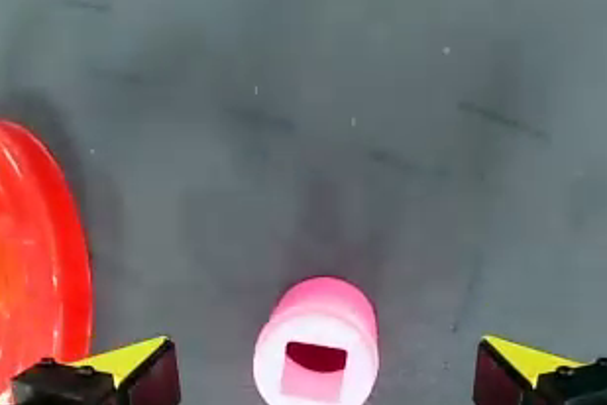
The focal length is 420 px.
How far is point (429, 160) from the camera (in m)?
0.16
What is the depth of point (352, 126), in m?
0.16
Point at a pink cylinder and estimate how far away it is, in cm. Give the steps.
Location: (317, 358)
Edge pixels: (256, 350), (378, 350)
Apparent size = 378 - 256 = 122 px
Real size ≈ 3.2 cm
Depth = focal length · real size / apparent size = 420 · 3.2 / 122 = 11.0 cm
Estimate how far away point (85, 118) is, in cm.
16.7
